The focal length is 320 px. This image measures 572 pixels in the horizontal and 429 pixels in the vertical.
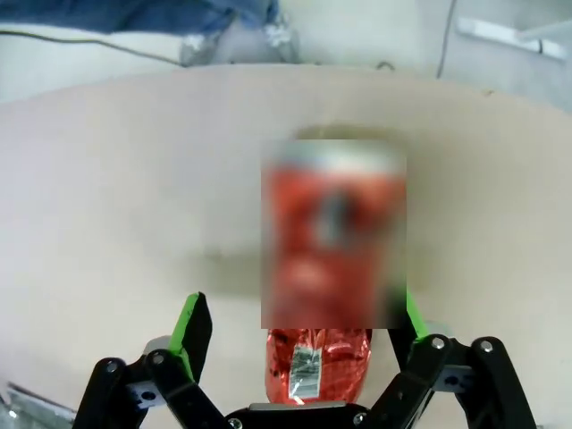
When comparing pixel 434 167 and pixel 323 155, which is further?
pixel 434 167

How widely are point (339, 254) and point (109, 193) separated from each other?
130 millimetres

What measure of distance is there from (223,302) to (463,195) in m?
0.14

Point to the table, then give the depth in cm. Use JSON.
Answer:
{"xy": [108, 178], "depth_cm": 15.9}

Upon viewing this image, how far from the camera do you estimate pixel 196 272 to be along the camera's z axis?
0.563 feet

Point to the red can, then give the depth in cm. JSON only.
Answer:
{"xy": [317, 366], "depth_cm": 12.5}

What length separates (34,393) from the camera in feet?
0.87

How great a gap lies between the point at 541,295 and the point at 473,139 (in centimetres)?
11.3

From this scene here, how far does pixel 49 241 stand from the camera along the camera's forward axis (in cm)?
17.9

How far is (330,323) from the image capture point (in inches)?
4.72

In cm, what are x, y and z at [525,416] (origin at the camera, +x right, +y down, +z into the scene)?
(6.6, 5.3, 5.9)

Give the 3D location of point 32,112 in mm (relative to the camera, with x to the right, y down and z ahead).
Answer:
(-158, -68, 151)

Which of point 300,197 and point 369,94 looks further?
point 369,94

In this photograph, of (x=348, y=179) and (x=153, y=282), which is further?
(x=153, y=282)

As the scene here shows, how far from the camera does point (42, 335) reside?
0.22 metres

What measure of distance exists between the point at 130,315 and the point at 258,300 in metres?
0.09

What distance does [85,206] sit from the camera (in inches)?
6.57

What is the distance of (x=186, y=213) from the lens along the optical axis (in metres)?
0.16

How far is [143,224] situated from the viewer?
0.17 m
